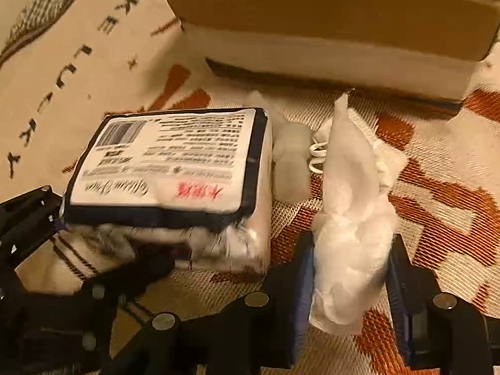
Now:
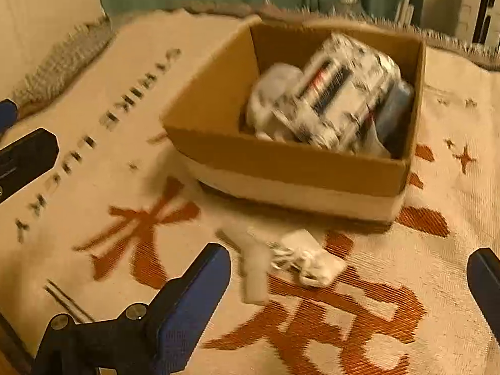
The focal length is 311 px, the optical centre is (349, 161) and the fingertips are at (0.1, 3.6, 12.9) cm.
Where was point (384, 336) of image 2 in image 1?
[461, 256]
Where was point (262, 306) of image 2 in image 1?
[297, 210]
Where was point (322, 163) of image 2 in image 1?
[383, 5]
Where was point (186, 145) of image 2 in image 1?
[197, 6]
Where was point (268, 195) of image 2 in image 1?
[301, 66]
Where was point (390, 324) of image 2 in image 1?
[467, 240]
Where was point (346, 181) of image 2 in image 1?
[413, 34]
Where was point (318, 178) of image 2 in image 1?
[375, 30]
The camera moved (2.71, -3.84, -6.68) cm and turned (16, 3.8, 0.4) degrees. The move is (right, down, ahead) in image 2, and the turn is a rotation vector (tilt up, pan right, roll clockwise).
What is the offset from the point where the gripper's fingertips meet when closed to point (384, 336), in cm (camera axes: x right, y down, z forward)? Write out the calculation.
In image 1: (461, 256)
Lens distortion: significant, but it mostly cancels in the depth
Without the rotation = (461, 256) rotated by (-16, -3.8, -0.4) degrees = (453, 358)
Disparity in x = 453 - 384 = 69 px
Pixels from centre = 453 - 349 = 104 px
Depth = (focal length * move right - pixels from centre * move ahead) / disparity = (311 * 2.71 - 104 * (-6.68)) / 69 = (842.81 - (-694.72)) / 69 = 1537.53 / 69 = 22.3 cm
Right of the camera ≈ 2.9 cm
Down from the camera ≈ 14.3 cm
From the fingertips = (right, down, depth) - fingertips = (2.9, 14.3, 22.3) - (0.1, 3.6, 12.9) = (2.8, 10.7, 9.4) cm
Between the fingers? no
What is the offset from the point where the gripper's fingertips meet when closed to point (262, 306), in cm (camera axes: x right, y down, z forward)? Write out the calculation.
In image 1: (297, 210)
Lens distortion: too large to triangulate
Depth ≈ 22.9 cm
Right of the camera ≈ -7.2 cm
Down from the camera ≈ 12.0 cm
From the fingertips = (right, down, depth) - fingertips = (-7.2, 12.0, 22.9) - (0.1, 3.6, 12.9) = (-7.3, 8.4, 10.0) cm
Between the fingers? no
